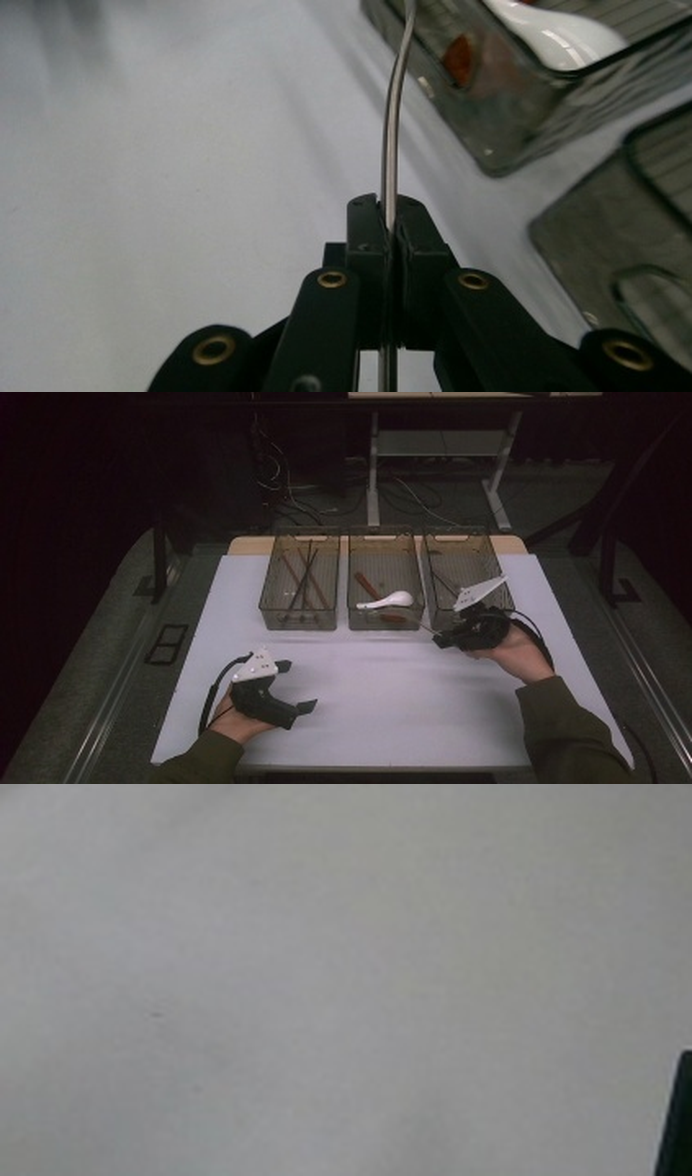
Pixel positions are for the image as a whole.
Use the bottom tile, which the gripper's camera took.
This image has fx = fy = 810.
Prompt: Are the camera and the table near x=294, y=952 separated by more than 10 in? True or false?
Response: false

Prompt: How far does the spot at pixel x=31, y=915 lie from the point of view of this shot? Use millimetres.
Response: About 176 mm.

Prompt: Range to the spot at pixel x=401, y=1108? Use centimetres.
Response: Depth: 16.9 cm.

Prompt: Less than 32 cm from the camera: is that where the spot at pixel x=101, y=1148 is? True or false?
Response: true

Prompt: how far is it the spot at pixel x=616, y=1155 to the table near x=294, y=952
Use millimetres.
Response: 81 mm or so.

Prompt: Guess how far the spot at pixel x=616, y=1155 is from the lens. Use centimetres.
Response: I'd say 17.7 cm.

